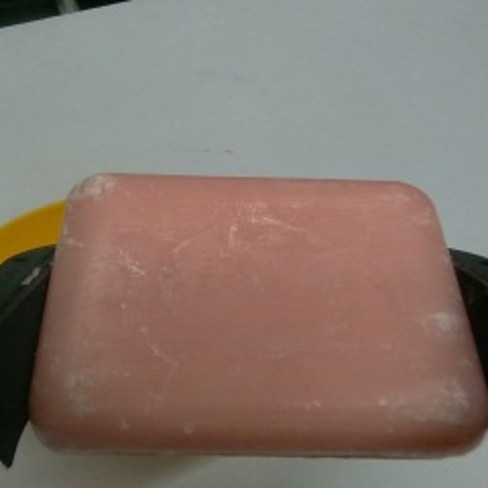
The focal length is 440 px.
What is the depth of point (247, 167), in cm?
25.6
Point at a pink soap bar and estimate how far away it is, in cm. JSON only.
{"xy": [257, 330], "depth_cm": 7.3}
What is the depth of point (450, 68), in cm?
31.3
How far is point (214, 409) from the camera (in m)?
0.07
